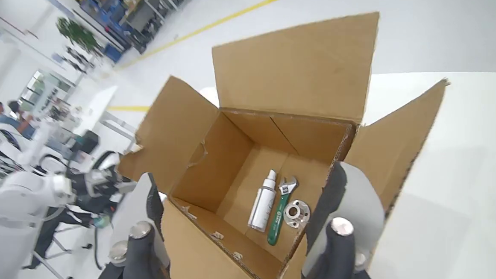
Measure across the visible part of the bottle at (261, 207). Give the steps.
Actual span ≈ 13.6 cm
Endpoints: (255, 229), (273, 170)
Apparent span = √((273 - 255)² + (229 - 170)²) = 62 px
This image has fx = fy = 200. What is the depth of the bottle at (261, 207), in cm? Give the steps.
Depth = focal length × actual span / apparent span = 200 × 13.6 / 62 = 43.9 cm
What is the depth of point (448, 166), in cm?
29.6
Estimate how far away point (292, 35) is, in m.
0.267
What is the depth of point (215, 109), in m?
0.449
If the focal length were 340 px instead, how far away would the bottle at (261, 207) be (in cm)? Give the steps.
Depth = focal length × actual span / apparent span = 340 × 13.6 / 62 = 74.6 cm
